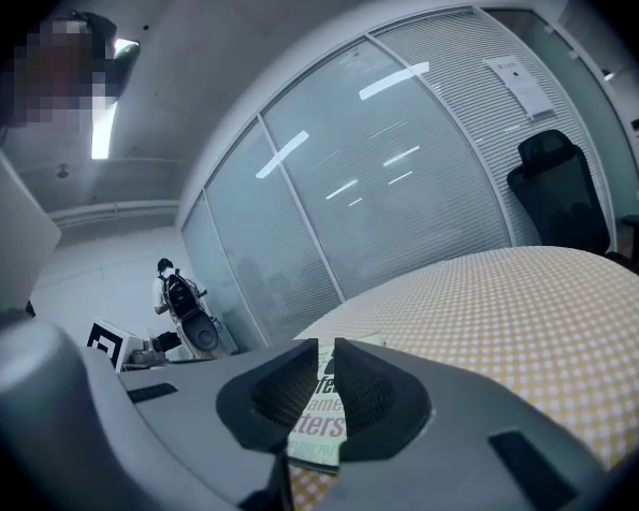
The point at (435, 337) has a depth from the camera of 272 millimeters.
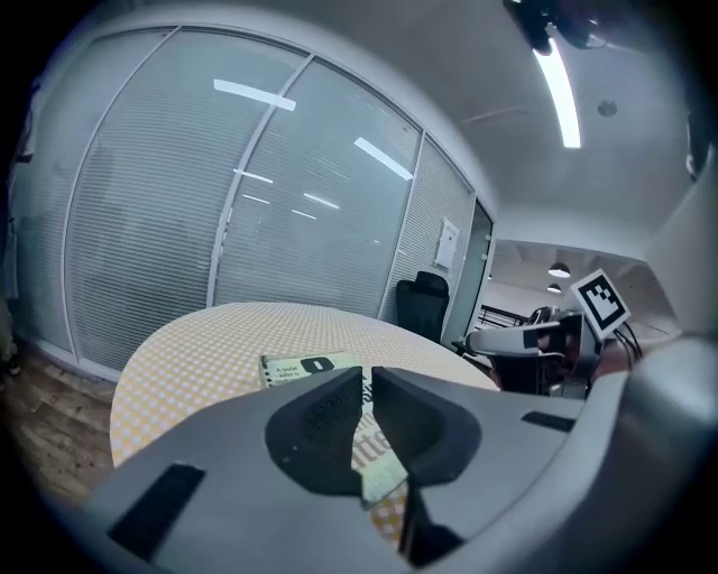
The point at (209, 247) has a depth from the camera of 636 millimeters.
